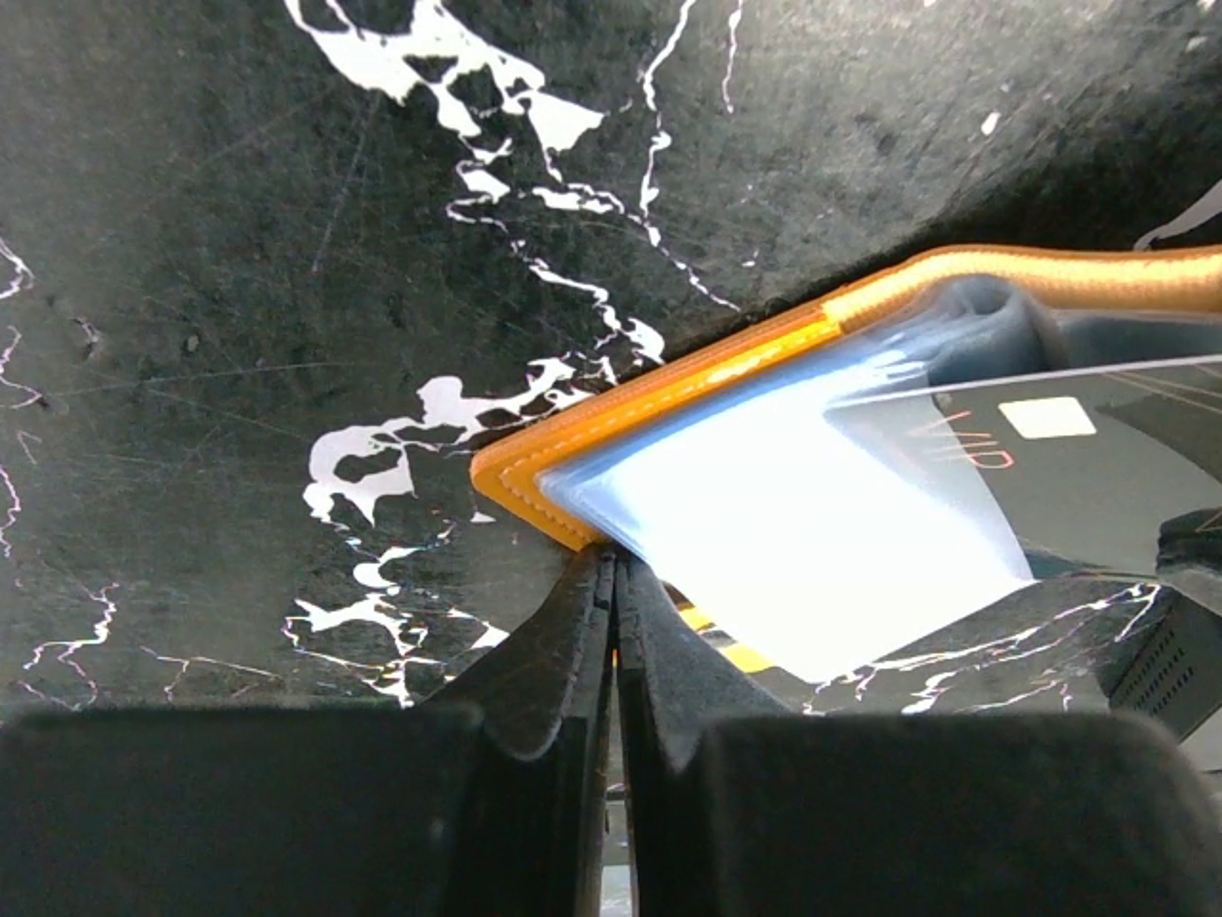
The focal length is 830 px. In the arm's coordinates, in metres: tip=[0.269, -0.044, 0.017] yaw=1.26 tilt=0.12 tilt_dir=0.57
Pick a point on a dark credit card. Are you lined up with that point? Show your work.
Dark credit card: pixel (1198, 444)
Spot straight below the gripper: (610, 548)
Error right in the picture ≈ 0.071 m
Error up in the picture ≈ 0.052 m
Picture right, in the arm's axes = (cos(yaw), sin(yaw)) = (cos(1.26), sin(1.26)) = (0.306, 0.952)
Picture up, in the arm's axes = (-sin(yaw), cos(yaw)) = (-0.952, 0.306)
Move = error right × picture right + error up × picture up = 0.071 × (0.306, 0.952) + 0.052 × (-0.952, 0.306) = (-0.028, 0.084) m
New position = tip + move = (0.269, -0.044) + (-0.028, 0.084) = (0.241, 0.040) m
Length of the move = √((-0.028)² + 0.084²) = 0.089 m
Lined up (within 0.02 m)? 0.089 ≥ 0.02, so no
